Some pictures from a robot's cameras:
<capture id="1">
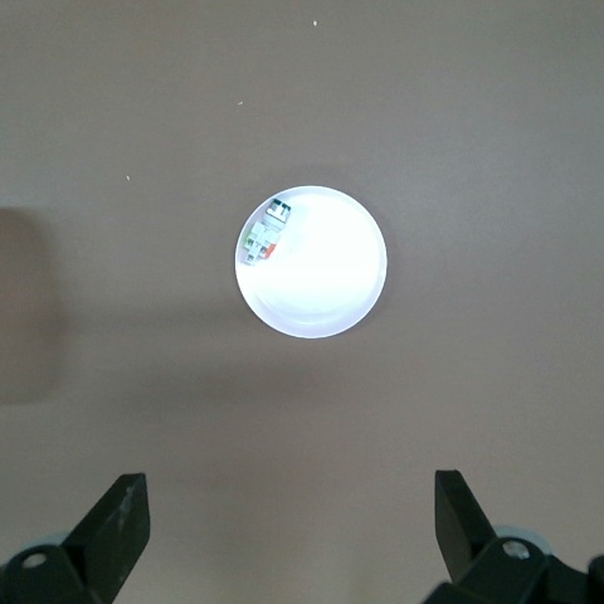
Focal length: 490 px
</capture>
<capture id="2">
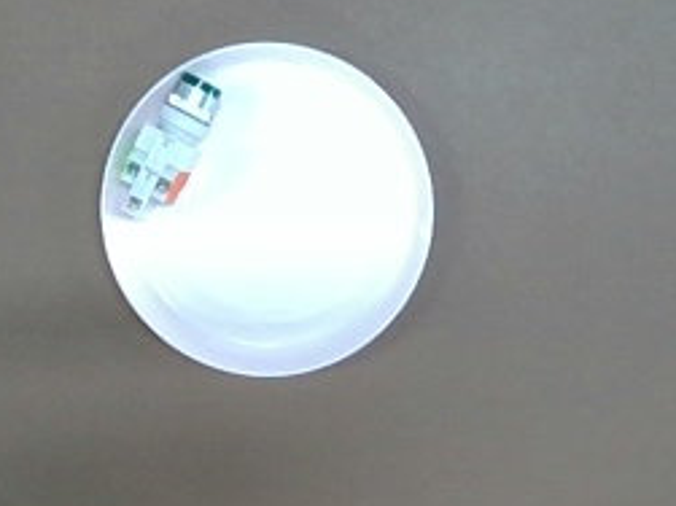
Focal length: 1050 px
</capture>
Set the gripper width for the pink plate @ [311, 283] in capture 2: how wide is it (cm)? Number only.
18.5

